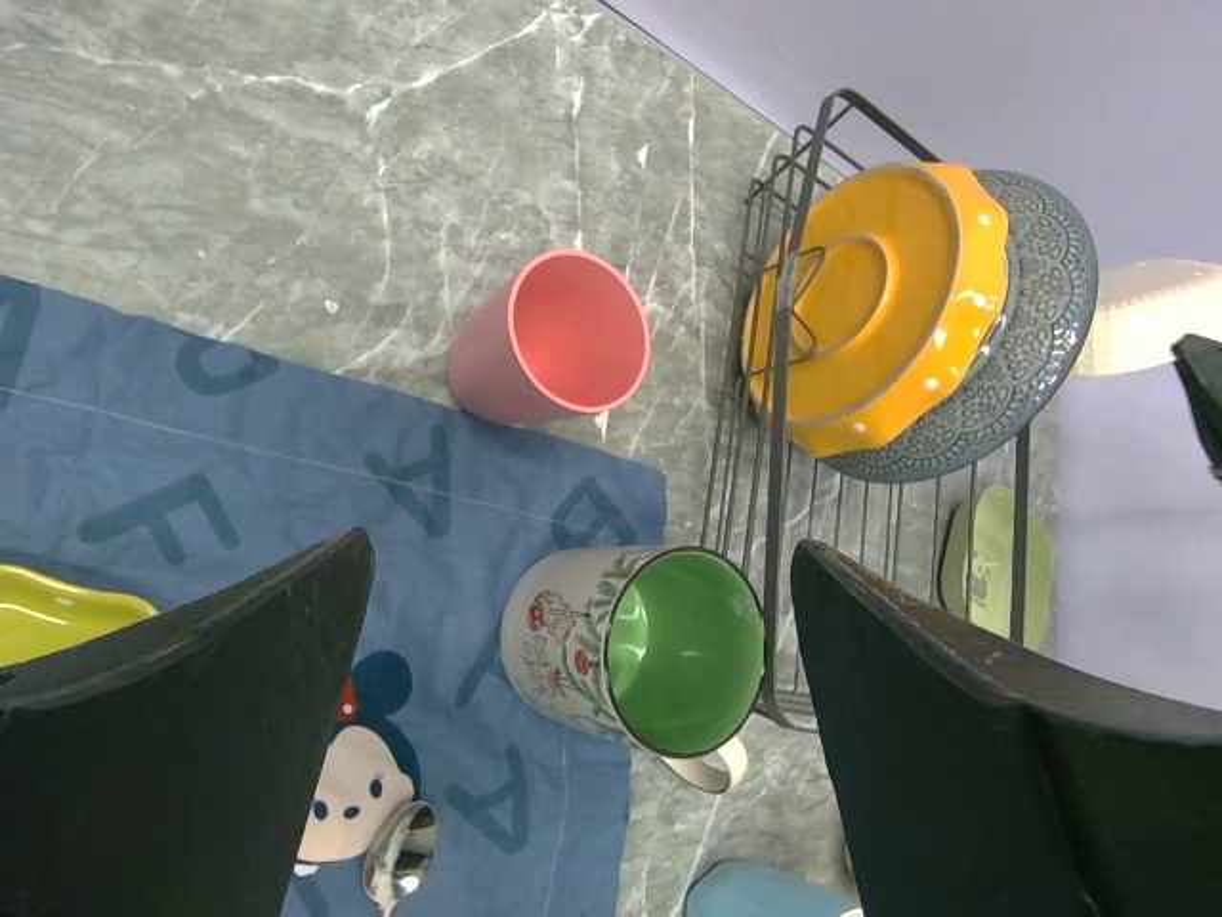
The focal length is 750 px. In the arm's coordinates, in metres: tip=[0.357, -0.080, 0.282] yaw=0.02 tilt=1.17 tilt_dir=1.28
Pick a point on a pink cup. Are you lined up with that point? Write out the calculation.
Pink cup: at (554, 348)
Spot straight below the gripper: (282, 582)
Error right in the image ~ 0.122 m
Error up in the image ~ 0.131 m
Image right, in the arm's axes = (cos(yaw), sin(yaw)) = (cos(0.02), sin(0.02)) = (1.000, 0.020)
Image up, in the arm's axes = (-sin(yaw), cos(yaw)) = (-0.020, 1.000)
Move = error right * image right + error up * image up = 0.122 * (1.000, 0.020) + 0.131 * (-0.020, 1.000) = (0.119, 0.133) m
Goal = tip + move = (0.357, -0.080) + (0.119, 0.133) = (0.476, 0.053) m
Length of the move = sqrt(0.119**2 + 0.133**2) = 0.178 m
Lined up (within 0.02 m)? 0.178 >= 0.02, so no
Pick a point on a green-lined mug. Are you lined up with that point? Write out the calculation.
Green-lined mug: at (631, 644)
Spot straight below the gripper: (282, 582)
Error right in the image ~ 0.197 m
Error up in the image ~ -0.032 m
Image right, in the arm's axes = (cos(yaw), sin(yaw)) = (cos(0.02), sin(0.02)) = (1.000, 0.020)
Image up, in the arm's axes = (-sin(yaw), cos(yaw)) = (-0.020, 1.000)
Move = error right * image right + error up * image up = 0.197 * (1.000, 0.020) + (-0.032) * (-0.020, 1.000) = (0.198, -0.028) m
Goal = tip + move = (0.357, -0.080) + (0.198, -0.028) = (0.555, -0.108) m
Length of the move = sqrt(0.198**2 + (-0.028)**2) = 0.200 m
Lined up (within 0.02 m)? 0.200 >= 0.02, so no
